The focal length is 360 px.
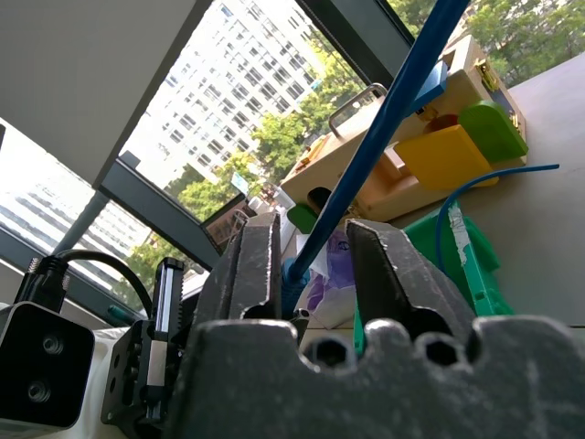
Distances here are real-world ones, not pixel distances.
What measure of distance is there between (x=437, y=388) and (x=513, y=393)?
11mm

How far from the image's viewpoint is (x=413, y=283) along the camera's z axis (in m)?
0.074

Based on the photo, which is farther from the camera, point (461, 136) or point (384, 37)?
point (384, 37)

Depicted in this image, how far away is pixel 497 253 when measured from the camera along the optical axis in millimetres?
371

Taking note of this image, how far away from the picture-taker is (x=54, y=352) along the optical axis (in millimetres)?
151

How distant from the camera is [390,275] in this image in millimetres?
77

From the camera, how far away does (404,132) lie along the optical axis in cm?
44.6

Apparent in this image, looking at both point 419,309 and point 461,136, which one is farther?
point 461,136

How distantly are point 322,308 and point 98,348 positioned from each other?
349 mm

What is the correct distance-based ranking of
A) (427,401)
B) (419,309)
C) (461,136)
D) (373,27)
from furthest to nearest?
1. (373,27)
2. (461,136)
3. (419,309)
4. (427,401)

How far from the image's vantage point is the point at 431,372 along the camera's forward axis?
52 mm

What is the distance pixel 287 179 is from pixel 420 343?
1.809ft

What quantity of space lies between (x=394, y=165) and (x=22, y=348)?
0.541 m

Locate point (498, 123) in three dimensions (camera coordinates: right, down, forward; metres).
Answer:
(0.226, -0.103, 0.386)

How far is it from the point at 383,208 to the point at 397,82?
0.487 m

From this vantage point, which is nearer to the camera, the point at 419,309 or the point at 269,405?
the point at 269,405

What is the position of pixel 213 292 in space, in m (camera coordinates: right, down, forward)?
(-0.015, 0.015, 0.073)

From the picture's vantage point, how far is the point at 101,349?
18.9 cm

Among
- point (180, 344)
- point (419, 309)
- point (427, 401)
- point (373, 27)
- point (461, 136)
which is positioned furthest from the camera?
point (373, 27)

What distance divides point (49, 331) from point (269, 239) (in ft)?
0.409

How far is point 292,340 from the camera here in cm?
6.1

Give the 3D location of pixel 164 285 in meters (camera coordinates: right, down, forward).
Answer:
(-0.062, 0.034, 0.185)

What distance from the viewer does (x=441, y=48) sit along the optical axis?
0.242 feet
